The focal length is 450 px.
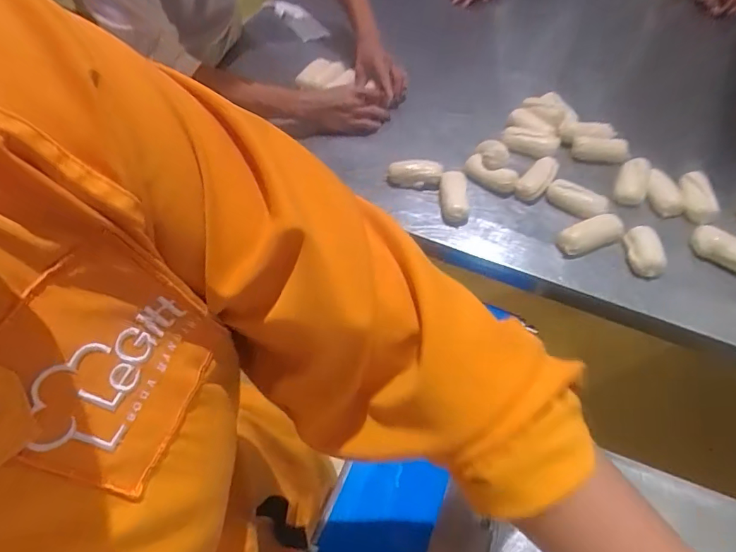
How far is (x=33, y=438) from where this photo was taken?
16.7 cm

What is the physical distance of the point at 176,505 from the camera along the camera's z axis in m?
0.215

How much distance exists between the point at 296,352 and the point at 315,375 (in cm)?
1.7

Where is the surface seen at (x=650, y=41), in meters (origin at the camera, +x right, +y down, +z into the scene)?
(0.616, -0.510, 0.947)

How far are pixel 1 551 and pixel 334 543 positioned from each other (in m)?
0.495

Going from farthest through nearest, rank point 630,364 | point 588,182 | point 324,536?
point 588,182, point 630,364, point 324,536

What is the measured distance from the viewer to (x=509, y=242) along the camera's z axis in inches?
26.41

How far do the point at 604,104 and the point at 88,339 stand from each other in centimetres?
114.1

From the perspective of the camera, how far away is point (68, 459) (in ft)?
0.580

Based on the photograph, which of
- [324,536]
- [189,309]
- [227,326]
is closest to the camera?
[189,309]

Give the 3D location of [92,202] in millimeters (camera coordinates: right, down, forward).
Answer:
(-102, -27, 169)

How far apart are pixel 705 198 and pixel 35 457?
79.3cm

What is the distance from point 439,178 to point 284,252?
0.553 m

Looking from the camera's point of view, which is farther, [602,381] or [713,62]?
[713,62]

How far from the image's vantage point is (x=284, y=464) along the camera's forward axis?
1.900 feet

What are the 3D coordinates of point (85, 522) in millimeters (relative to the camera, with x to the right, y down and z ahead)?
(-112, 98, 181)

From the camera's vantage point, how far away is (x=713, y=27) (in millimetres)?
871

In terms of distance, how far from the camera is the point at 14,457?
0.527 feet

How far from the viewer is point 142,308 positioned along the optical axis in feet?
0.657

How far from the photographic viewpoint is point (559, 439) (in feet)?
0.715

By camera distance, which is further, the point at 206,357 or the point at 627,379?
the point at 627,379

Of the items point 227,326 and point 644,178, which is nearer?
point 227,326

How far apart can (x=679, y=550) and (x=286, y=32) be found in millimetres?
1216
